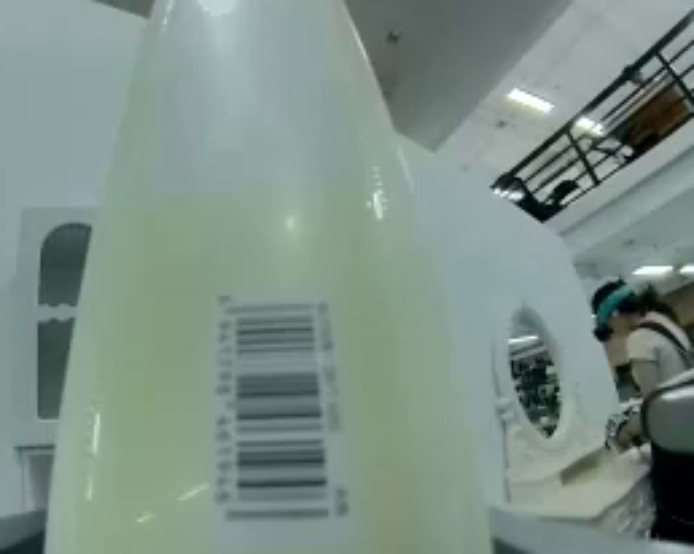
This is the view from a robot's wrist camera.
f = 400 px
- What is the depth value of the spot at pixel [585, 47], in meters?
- 4.740 m.
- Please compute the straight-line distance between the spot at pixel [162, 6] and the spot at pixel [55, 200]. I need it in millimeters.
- 1330 mm.
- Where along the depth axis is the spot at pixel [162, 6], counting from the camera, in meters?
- 0.113 m.
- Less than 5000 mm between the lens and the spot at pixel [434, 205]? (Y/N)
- Y.
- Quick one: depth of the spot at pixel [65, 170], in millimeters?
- 1163 mm.
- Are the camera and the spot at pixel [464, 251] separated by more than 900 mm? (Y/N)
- Y.
